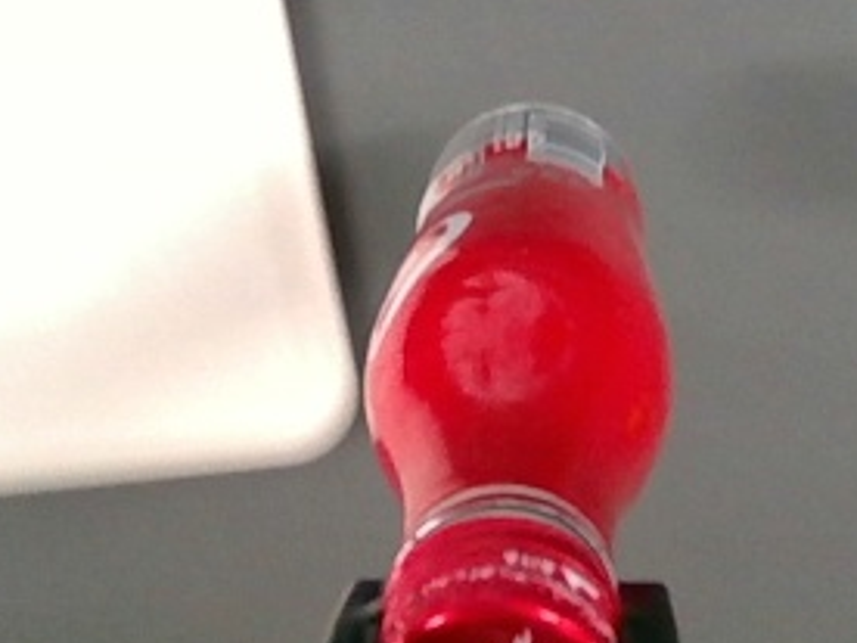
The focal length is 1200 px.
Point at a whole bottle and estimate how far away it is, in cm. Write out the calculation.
Location: (520, 361)
Edges: (377, 445), (659, 445)
Apparent size = 659 - 377 = 282 px
True size ~ 4.3 cm
Depth = focal length * true size / apparent size = 1200 * 4.3 / 282 = 18.3 cm
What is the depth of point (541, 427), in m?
0.16
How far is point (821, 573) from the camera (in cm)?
50.2
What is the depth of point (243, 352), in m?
0.46
